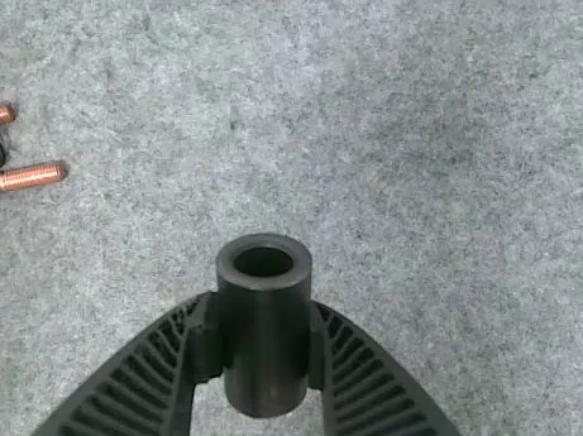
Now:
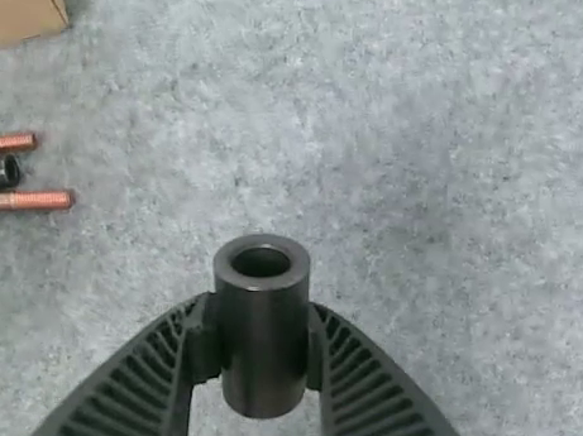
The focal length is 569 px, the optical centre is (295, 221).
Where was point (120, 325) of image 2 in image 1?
[138, 296]
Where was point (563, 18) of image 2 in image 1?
out of view
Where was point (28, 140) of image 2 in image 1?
[4, 113]
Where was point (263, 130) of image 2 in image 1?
[252, 61]
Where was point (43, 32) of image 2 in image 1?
out of view
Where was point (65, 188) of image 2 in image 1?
[53, 161]
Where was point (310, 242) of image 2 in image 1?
[320, 181]
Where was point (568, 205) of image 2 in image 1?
out of view
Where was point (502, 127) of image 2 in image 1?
[524, 12]
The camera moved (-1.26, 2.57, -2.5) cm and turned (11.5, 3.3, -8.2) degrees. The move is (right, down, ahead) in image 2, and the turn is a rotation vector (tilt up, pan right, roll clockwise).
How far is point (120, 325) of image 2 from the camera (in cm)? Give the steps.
Same point in image 1: (138, 296)
Lens distortion: small
With the camera's turn undone = (138, 296) rotated by (-11.5, -3.3, 8.2) degrees = (76, 392)
Shift in y = 392 - 325 = 67 px
Pixels from centre = 392 - 221 = 171 px
Depth = (focal length × move down - pixels from centre × move ahead) / shift = (569 × 2.57 - 171 × (-2.5)) / 67 = (1462.33 - (-427.5)) / 67 = 1889.83 / 67 = 28.2 cm
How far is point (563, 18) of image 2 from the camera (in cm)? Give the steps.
Same point in image 1: out of view, so can't triangulate
Depth ≈ 34.6 cm
